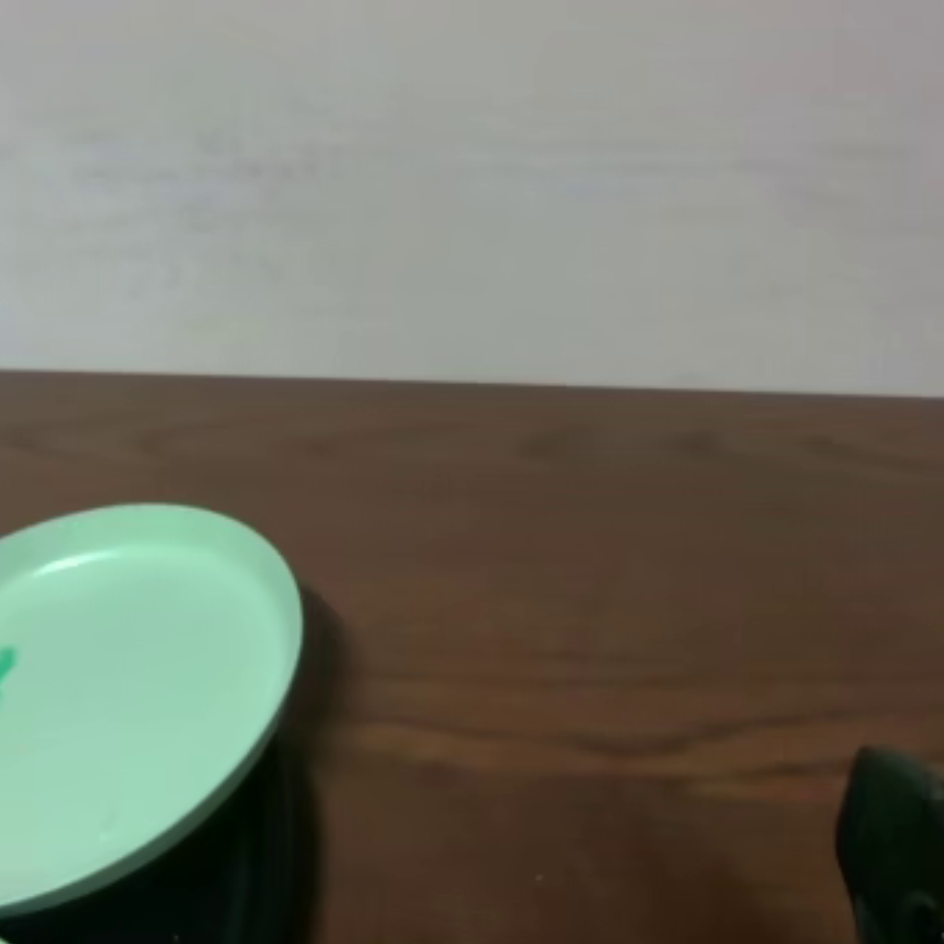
* **the plate near (84,662) distance along gripper axis:** 22.0 cm
* **the plate near (84,662) L/R:** Left
